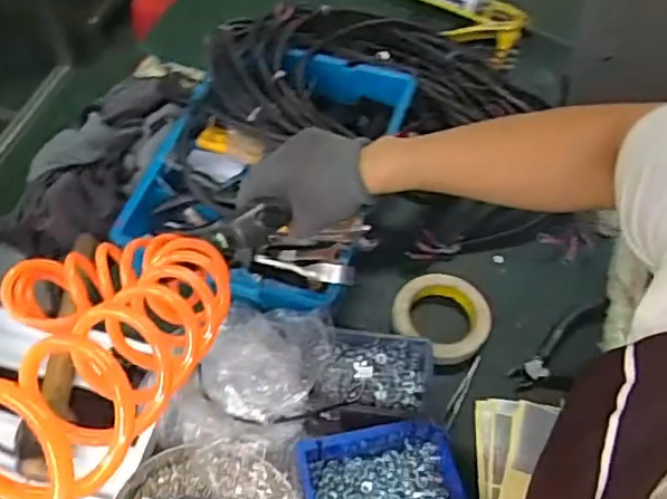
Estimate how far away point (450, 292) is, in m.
0.74
